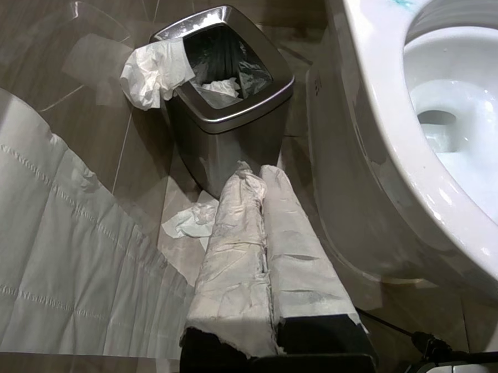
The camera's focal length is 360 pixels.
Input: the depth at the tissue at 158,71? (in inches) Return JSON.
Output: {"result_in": 21.7}
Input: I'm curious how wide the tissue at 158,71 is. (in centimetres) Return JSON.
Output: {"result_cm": 10.5}
